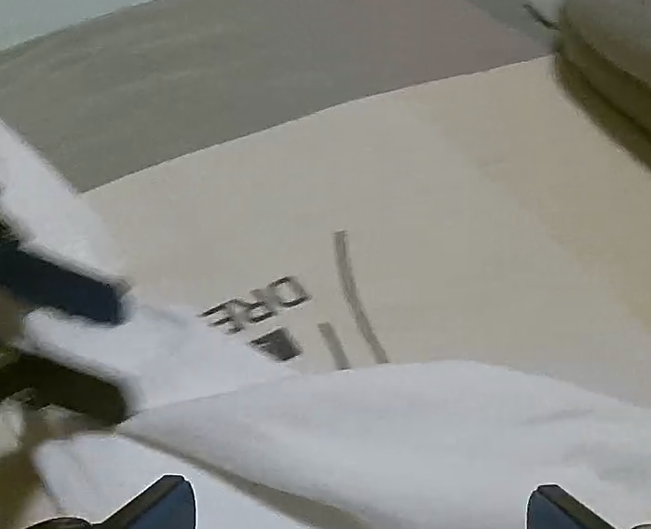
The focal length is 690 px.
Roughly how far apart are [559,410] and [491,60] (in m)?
0.249

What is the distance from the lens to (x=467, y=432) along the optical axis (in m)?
0.203

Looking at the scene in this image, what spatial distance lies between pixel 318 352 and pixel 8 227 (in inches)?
4.63

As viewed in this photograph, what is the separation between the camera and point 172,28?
44.6 centimetres

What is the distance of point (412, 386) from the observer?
21.0cm

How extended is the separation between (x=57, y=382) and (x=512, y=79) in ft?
0.949

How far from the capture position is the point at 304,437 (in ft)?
0.656

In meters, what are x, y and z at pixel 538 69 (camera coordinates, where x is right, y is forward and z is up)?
(0.121, 0.378, 0.114)

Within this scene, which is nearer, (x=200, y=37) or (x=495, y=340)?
(x=495, y=340)

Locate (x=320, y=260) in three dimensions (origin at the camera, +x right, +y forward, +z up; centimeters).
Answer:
(-0.2, 26.3, 0.2)

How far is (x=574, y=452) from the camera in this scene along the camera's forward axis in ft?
0.640

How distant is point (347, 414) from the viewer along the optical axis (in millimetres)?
205

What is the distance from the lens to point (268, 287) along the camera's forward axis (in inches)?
9.97

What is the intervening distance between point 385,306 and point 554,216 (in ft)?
0.295

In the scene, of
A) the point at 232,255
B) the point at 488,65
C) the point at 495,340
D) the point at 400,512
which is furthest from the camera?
the point at 488,65

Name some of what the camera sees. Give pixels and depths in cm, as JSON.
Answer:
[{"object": "white garment", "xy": [386, 466], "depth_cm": 19.6}]

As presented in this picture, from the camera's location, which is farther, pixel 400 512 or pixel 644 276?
pixel 644 276

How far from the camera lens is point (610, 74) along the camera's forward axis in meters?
0.330
